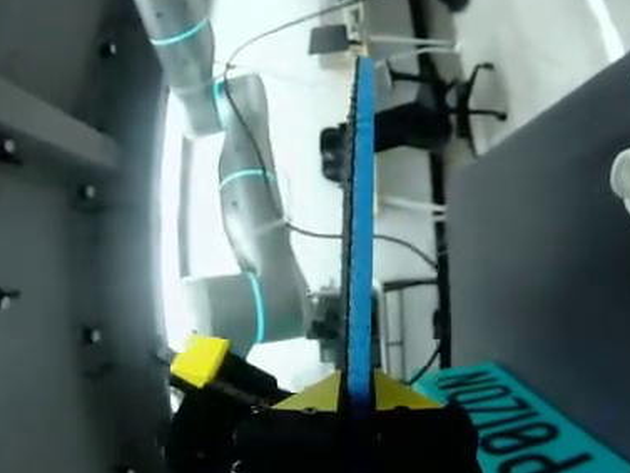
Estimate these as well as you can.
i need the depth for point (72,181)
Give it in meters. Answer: 2.63 m.
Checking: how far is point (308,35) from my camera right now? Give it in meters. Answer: 3.24 m.
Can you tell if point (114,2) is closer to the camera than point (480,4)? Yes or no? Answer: No.
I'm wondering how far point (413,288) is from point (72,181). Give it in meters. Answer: 3.26 m.
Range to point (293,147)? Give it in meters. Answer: 3.21 m.
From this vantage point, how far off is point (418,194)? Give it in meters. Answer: 3.09 m.
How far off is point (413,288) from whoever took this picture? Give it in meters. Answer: 3.04 m.
